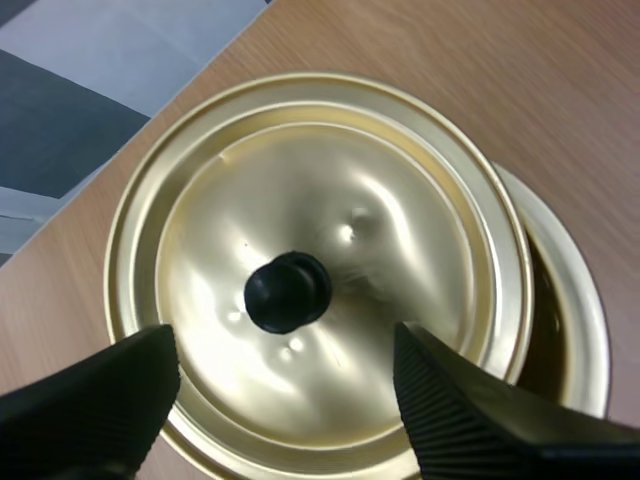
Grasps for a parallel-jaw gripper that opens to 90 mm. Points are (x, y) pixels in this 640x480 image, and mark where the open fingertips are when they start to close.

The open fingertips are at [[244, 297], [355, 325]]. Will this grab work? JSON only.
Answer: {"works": true}

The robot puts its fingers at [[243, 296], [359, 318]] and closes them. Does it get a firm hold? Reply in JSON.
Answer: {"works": true}

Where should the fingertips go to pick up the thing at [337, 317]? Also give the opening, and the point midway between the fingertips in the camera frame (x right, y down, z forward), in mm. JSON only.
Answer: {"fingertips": [[232, 298], [377, 291]], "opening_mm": 58, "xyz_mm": [-10, 21, 150]}

